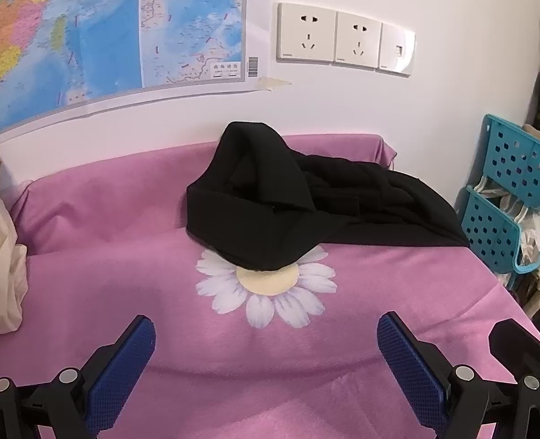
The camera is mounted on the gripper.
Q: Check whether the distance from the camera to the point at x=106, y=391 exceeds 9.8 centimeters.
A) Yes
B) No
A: B
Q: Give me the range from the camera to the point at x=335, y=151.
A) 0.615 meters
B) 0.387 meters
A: B
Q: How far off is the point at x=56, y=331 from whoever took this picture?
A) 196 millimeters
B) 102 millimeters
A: A
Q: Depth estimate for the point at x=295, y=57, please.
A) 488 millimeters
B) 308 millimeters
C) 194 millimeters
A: B
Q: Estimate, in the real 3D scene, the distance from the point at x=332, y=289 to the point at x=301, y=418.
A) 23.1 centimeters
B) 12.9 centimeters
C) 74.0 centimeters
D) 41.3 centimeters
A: B
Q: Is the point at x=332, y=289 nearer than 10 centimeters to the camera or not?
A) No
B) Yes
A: A
